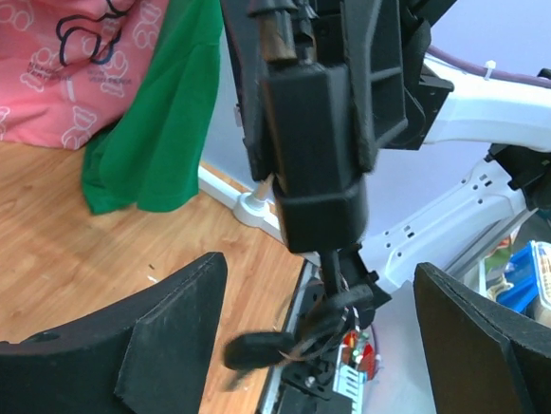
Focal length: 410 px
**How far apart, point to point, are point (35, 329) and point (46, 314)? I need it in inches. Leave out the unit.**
0.7

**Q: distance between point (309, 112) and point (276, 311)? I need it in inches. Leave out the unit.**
20.0

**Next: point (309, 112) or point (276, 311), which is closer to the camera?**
point (309, 112)

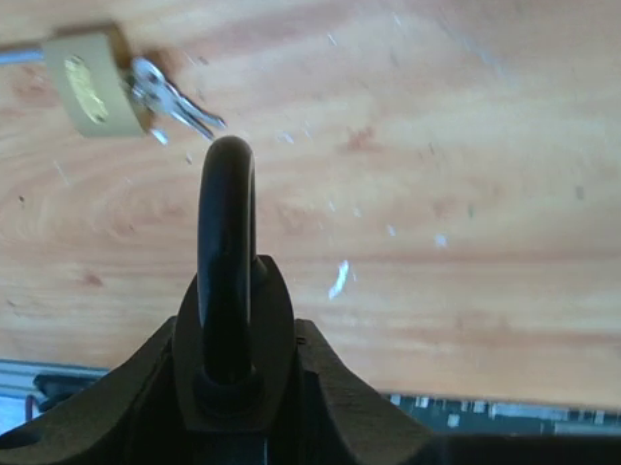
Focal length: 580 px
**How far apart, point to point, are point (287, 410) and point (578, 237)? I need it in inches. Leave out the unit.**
8.7

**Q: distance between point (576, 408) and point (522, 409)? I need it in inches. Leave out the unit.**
1.3

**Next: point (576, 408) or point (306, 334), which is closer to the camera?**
point (306, 334)

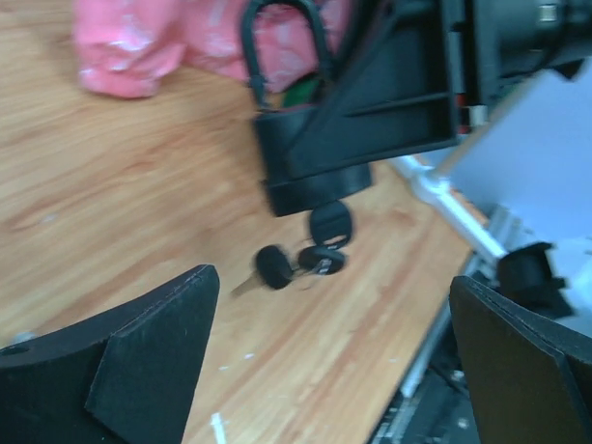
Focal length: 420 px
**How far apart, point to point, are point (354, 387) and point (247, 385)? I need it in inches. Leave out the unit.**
4.4

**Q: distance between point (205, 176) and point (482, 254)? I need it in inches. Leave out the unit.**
17.0

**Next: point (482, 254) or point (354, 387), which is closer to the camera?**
point (354, 387)

